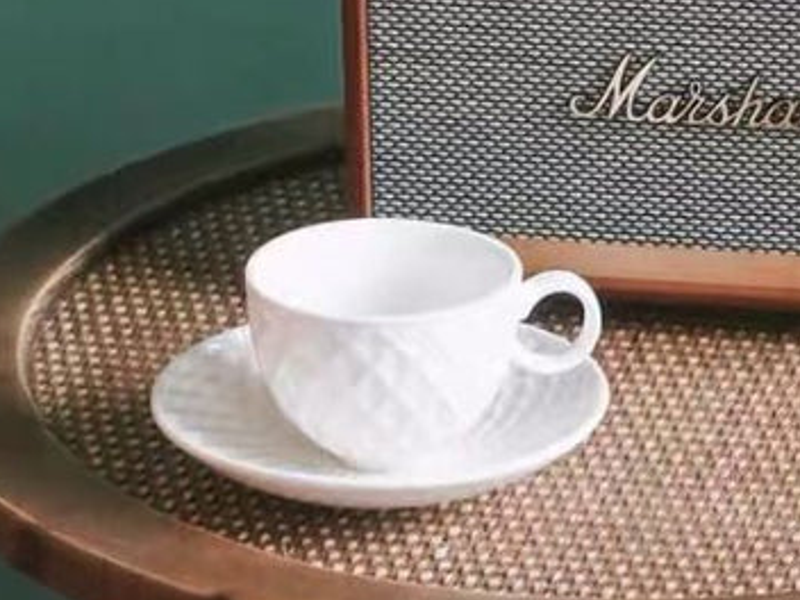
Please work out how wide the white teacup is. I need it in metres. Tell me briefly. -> Just about 0.08 m.
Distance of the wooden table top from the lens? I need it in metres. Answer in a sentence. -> I'd estimate 1.84 m.
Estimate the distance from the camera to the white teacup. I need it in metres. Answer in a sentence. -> It's 1.77 m away.
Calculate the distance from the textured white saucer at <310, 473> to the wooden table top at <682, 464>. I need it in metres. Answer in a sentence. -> They're about 0.13 m apart.
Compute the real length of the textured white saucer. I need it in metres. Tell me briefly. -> About 0.14 m.
